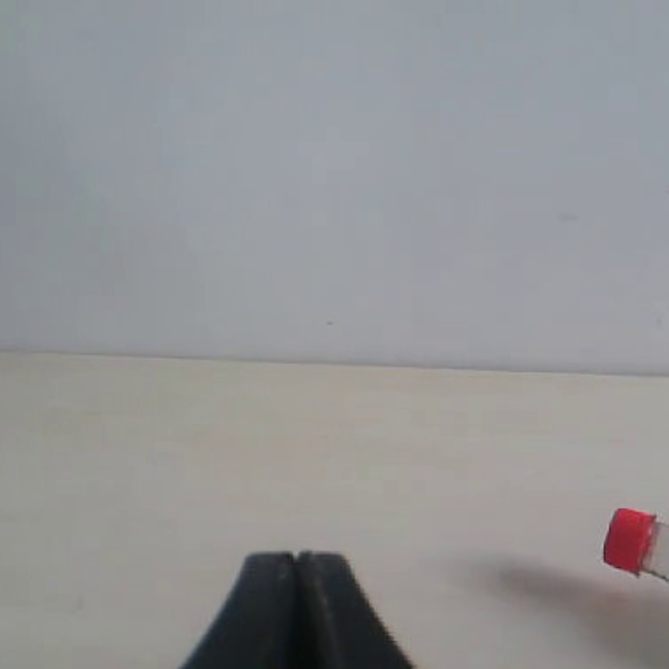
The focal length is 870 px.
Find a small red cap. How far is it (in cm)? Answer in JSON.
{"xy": [629, 528], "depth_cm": 39.9}
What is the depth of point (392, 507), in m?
0.501
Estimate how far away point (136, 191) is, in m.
0.619
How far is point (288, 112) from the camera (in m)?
0.577
